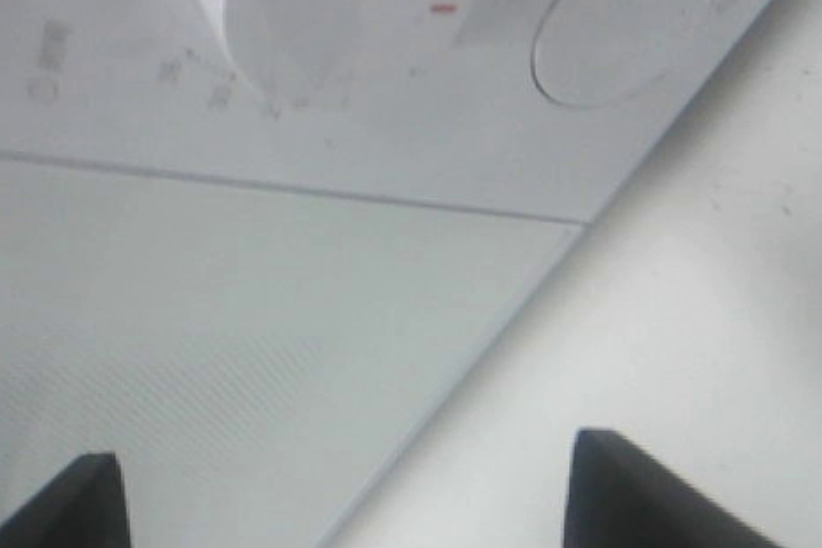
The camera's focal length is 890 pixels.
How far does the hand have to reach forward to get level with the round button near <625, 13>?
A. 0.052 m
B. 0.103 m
A.
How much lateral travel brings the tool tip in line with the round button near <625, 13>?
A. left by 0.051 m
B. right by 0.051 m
B.
